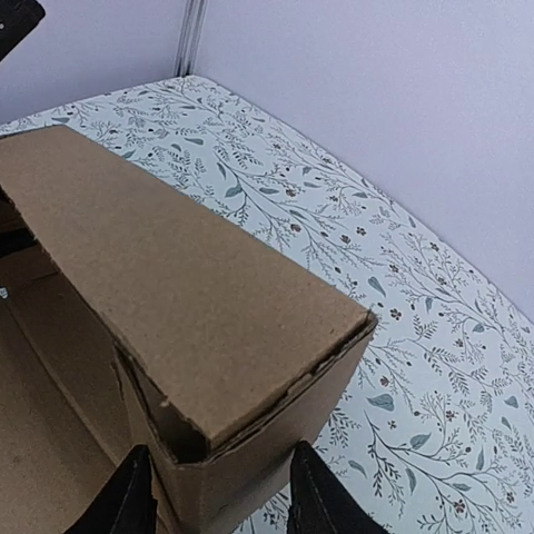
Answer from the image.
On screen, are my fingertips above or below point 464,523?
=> The fingertips appear above point 464,523 in the picture.
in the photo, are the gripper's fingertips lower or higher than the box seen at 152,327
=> The gripper's fingertips are lower in the photo.
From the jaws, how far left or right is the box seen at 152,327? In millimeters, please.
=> For the box seen at 152,327: 13 mm to the left.
